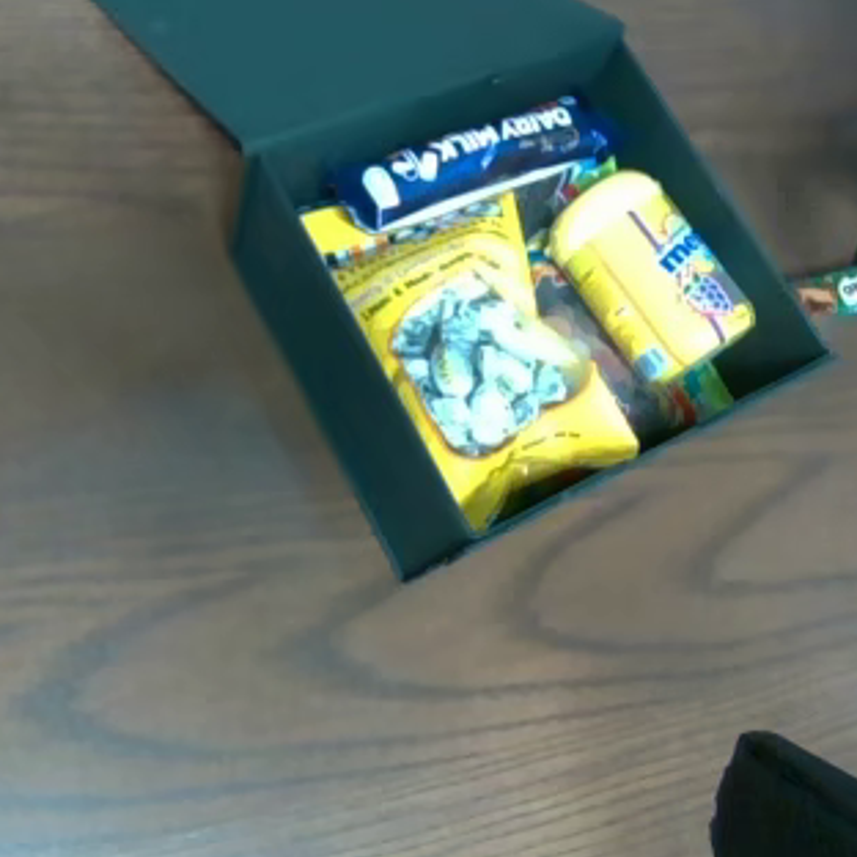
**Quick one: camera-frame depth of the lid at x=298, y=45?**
approximately 46.4 centimetres

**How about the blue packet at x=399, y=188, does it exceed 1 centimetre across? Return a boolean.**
true

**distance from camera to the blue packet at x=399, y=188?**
approximately 40.1 centimetres

